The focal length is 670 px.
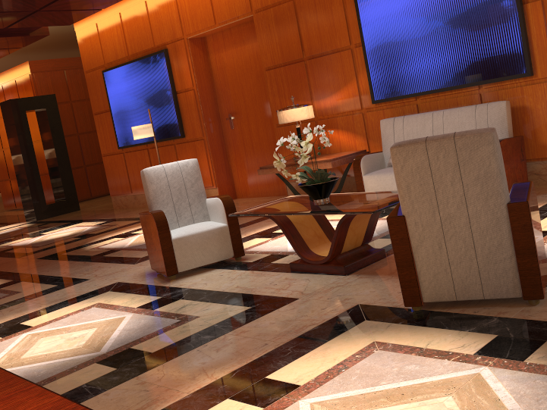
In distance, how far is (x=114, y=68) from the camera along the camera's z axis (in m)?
11.8

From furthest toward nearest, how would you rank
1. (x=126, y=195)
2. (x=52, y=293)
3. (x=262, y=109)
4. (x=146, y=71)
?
(x=126, y=195) → (x=146, y=71) → (x=262, y=109) → (x=52, y=293)

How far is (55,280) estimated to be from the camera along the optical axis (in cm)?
679

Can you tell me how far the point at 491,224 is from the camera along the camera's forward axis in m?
3.45

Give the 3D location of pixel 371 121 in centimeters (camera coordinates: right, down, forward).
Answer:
(120, -103, 822)

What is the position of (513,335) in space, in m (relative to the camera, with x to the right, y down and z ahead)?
(1.13, 0.61, 3.19)

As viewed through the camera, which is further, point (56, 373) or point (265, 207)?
point (265, 207)

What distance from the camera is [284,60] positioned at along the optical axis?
901cm

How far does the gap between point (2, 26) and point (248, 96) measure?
12.6 ft

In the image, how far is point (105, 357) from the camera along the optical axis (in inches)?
159

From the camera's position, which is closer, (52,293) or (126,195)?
(52,293)

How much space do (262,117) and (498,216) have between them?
692cm

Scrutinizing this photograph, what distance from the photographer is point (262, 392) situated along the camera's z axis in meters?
3.09

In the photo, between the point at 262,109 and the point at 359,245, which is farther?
the point at 262,109

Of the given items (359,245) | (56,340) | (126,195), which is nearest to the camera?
(56,340)

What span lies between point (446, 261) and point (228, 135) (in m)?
7.43

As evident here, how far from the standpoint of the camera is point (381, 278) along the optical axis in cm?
460

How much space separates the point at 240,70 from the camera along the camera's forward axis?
401 inches

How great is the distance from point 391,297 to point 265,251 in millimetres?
2276

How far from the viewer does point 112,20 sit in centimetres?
1163

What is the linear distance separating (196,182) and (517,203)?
3510mm

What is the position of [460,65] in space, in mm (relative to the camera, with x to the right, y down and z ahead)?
(2007, -1501, 7156)

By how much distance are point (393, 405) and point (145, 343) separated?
191cm
